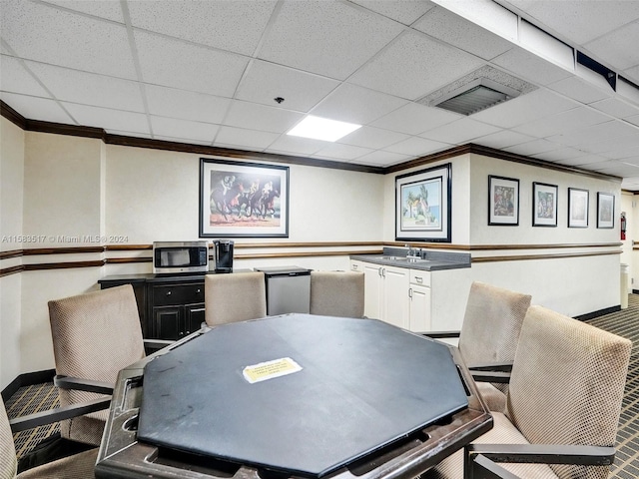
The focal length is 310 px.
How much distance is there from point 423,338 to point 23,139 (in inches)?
155

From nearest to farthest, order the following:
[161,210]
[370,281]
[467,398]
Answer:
[467,398], [161,210], [370,281]

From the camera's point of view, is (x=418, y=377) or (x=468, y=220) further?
(x=468, y=220)

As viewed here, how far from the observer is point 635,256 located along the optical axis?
731 centimetres

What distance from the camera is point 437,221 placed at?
4324 millimetres

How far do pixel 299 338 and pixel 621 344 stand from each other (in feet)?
4.40

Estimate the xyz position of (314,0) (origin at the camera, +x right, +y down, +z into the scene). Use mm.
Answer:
(-26, -1133, 1471)

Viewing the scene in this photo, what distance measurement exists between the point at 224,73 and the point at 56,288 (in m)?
2.76

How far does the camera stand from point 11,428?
1.13 meters

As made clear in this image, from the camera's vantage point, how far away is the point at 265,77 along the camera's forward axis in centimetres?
218

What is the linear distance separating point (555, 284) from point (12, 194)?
685 centimetres

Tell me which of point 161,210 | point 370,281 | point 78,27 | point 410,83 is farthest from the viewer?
point 370,281

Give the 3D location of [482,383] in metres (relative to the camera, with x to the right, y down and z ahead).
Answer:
(0.98, 0.86, 1.86)

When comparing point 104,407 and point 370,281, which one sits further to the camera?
point 370,281

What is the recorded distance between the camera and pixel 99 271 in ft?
10.9

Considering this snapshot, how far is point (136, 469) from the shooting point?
0.79m

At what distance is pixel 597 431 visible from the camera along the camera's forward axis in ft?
3.40

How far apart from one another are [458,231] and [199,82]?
3.36 meters

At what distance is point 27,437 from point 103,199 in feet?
7.31

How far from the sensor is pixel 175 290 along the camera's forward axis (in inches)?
130

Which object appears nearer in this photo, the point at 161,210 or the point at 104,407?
the point at 104,407

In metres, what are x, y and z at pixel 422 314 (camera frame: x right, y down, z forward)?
(1.21, 0.88, 3.62)

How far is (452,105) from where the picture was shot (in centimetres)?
267
